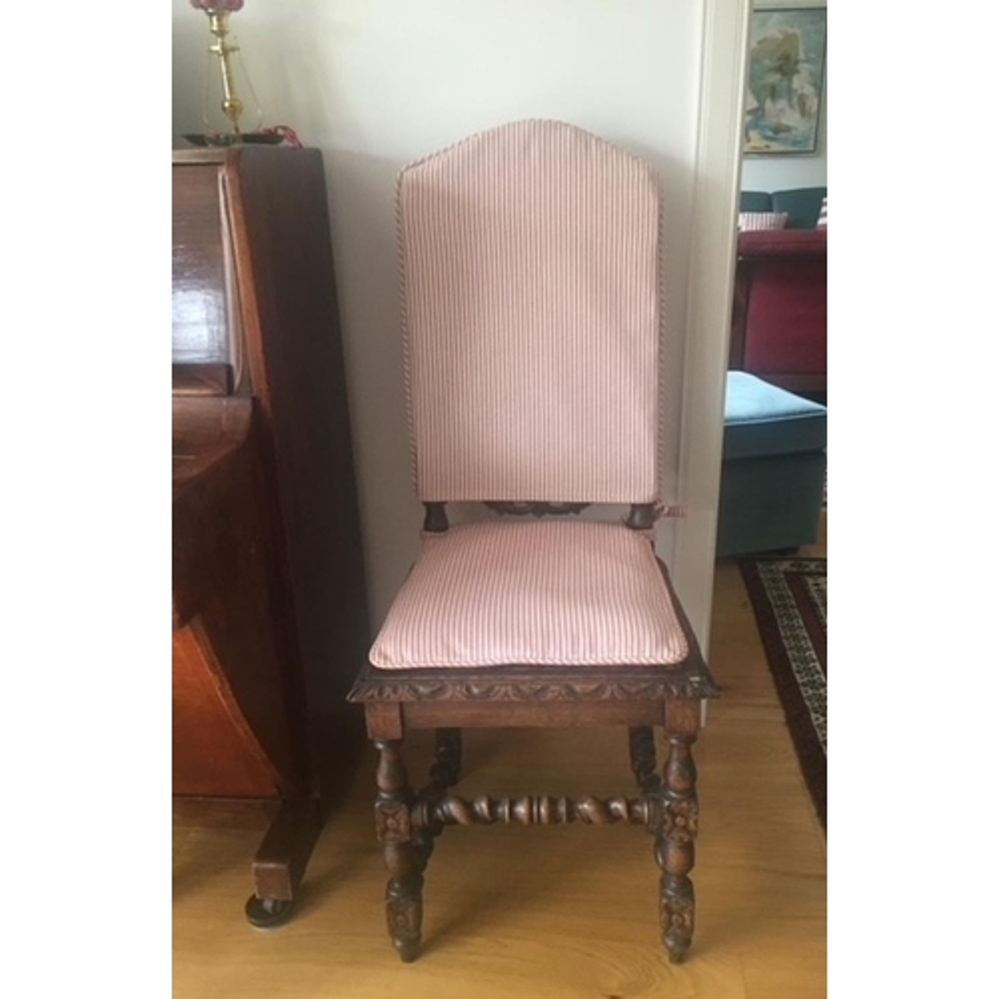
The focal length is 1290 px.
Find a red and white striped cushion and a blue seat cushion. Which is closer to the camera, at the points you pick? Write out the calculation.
Red and white striped cushion: pixel (534, 318), depth ≈ 197.7 cm
Blue seat cushion: pixel (770, 420), depth ≈ 293.2 cm
Compare the depths: 197.7 < 293.2
Closer to the camera: red and white striped cushion
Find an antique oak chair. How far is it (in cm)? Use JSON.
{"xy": [518, 452], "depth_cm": 202.0}
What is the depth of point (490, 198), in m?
1.931
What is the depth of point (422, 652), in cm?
174.9
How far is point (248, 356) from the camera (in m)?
1.794
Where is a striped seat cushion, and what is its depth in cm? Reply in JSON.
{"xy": [532, 600], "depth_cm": 178.2}
